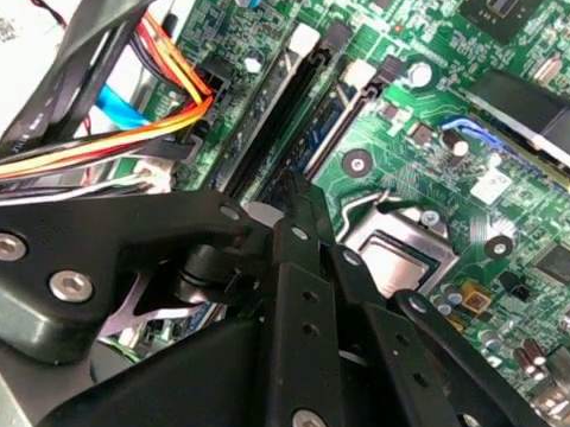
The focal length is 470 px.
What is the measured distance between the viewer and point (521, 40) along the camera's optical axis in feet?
0.540

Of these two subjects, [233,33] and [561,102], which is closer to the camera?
[561,102]

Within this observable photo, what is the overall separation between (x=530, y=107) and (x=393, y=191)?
76mm

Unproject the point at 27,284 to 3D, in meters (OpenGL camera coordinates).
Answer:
(-0.039, -0.011, -0.069)

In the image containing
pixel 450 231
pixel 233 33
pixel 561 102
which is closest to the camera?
pixel 561 102

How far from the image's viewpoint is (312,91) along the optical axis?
0.171 m

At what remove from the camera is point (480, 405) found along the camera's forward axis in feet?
0.332

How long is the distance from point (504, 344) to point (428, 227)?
84mm

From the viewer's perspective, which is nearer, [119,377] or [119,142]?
[119,377]

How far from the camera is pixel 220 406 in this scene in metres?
0.069

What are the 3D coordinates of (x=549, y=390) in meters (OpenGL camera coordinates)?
(0.135, -0.091, -0.243)

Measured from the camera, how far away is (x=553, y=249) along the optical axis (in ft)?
0.672

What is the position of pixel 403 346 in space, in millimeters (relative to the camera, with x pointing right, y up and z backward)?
(24, -27, -95)

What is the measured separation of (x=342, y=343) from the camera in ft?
0.350

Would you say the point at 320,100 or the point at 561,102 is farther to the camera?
the point at 320,100

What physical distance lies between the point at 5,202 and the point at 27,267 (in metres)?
0.073

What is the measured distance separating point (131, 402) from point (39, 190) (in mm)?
95

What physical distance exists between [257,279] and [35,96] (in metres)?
0.071

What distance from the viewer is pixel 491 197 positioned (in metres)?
0.194

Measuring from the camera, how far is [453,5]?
0.522 feet

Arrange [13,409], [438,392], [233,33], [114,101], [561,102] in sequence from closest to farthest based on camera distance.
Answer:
[13,409], [438,392], [561,102], [114,101], [233,33]

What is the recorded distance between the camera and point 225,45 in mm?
162
